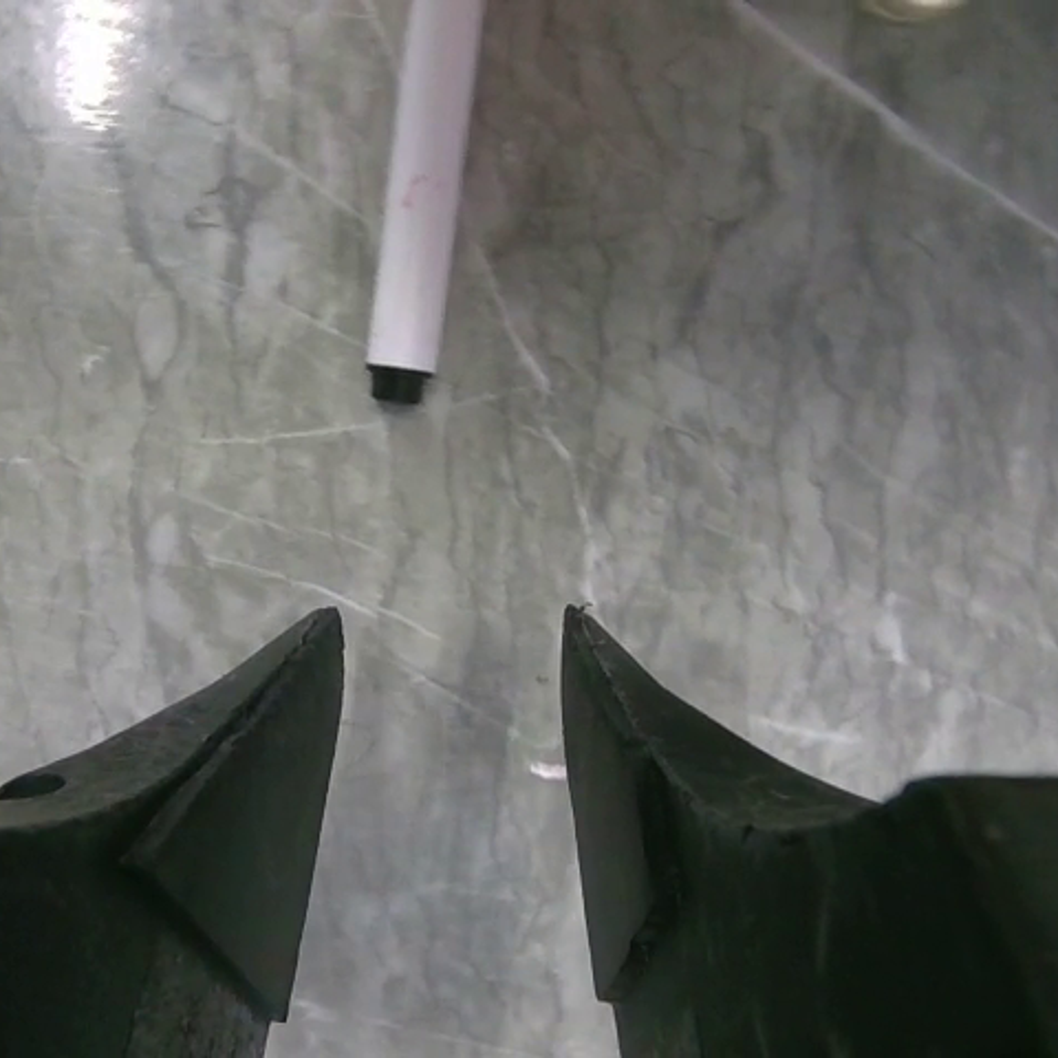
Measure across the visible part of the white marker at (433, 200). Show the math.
Real size ≈ 1.3 cm
Edges: (390, 195), (459, 204)
Size in pixels = √((459 − 390)² + (204 − 195)²) = 70 px
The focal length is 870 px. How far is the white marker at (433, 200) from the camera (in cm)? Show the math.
Distance from the camera = focal length × real size ÷ size in pixels = 870 × 1.3 ÷ 70 = 16.2 cm
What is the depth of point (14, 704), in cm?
17.1
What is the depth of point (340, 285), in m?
0.167
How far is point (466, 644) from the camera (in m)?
0.183
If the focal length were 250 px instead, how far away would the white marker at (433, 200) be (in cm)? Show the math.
Distance from the camera = focal length × real size ÷ size in pixels = 250 × 1.3 ÷ 70 = 4.6 cm
